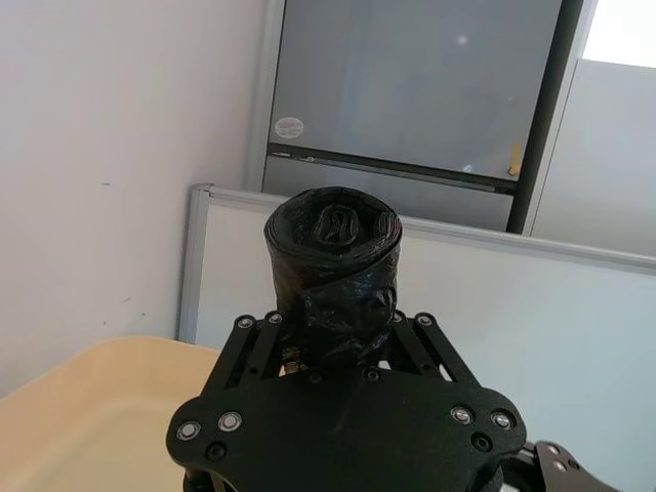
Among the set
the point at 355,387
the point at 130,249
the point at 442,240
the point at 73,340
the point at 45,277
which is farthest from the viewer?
the point at 442,240

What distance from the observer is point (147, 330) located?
630 mm

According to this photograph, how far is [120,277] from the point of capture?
0.537 meters

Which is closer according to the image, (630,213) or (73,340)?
(73,340)

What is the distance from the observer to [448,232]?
633mm

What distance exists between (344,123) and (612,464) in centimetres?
79.9

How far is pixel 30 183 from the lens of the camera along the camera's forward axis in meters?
0.374

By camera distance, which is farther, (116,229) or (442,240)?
(442,240)

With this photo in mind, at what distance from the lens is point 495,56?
82.4 cm

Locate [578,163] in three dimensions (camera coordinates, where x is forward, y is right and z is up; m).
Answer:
(0.826, 0.515, 0.179)

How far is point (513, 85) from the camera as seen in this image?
32.72 inches

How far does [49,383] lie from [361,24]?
2.727 ft

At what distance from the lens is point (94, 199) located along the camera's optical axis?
46.2 cm

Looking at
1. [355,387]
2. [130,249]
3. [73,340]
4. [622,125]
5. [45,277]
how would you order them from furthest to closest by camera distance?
[622,125] → [130,249] → [73,340] → [45,277] → [355,387]

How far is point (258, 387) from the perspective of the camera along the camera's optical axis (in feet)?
0.367

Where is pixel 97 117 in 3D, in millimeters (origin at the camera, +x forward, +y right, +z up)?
(442, -255, 147)

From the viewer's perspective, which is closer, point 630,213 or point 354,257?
point 354,257

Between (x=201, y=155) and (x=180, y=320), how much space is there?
29.0 centimetres

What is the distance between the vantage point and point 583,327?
632 millimetres

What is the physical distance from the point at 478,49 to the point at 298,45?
0.375m

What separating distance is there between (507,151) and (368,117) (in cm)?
30.5

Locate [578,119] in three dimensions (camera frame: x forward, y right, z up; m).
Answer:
(0.810, 0.506, 0.265)
